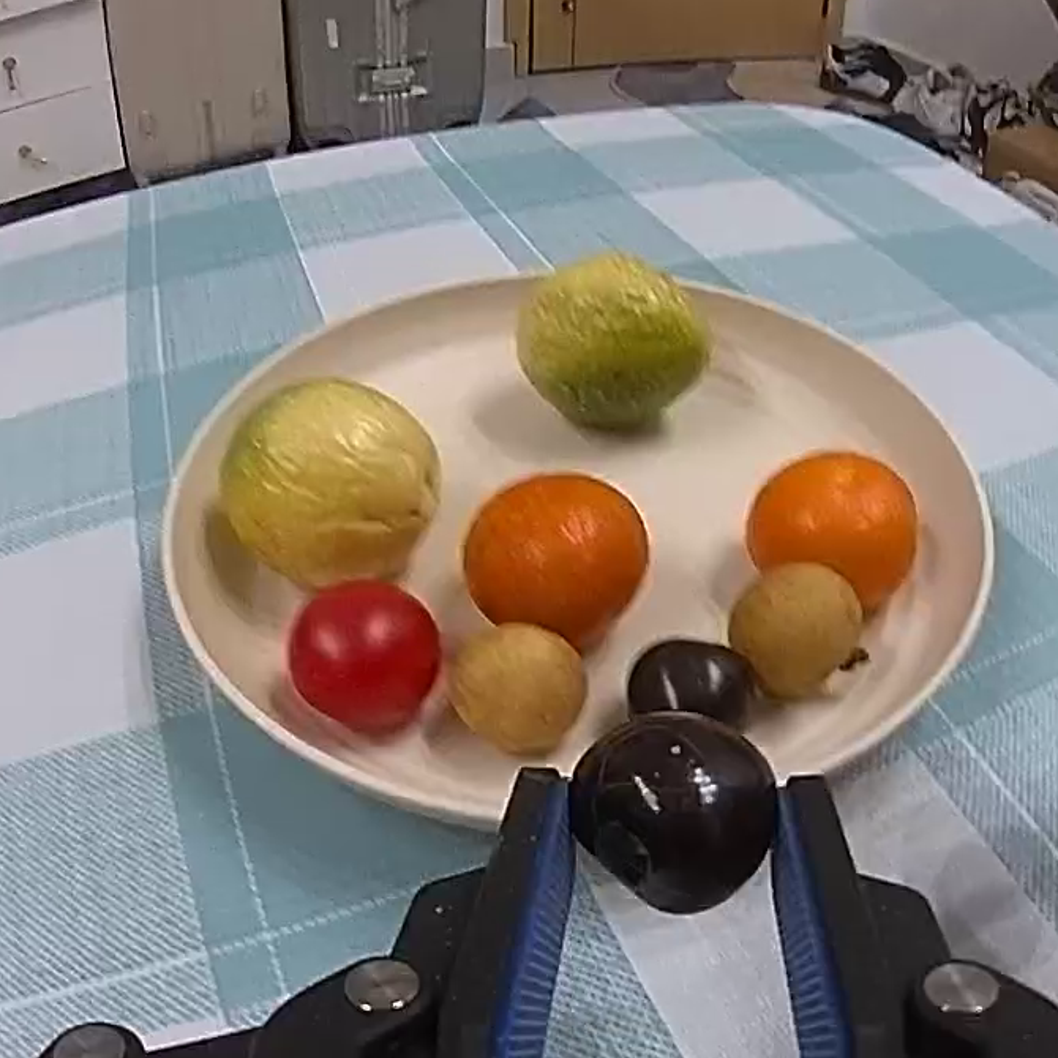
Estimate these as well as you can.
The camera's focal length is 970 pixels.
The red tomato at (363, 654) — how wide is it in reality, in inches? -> 1.2 in
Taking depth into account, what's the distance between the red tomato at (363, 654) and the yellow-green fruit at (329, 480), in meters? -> 0.042 m
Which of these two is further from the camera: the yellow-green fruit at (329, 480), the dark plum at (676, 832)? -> the yellow-green fruit
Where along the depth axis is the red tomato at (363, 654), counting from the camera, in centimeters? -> 17.9 cm
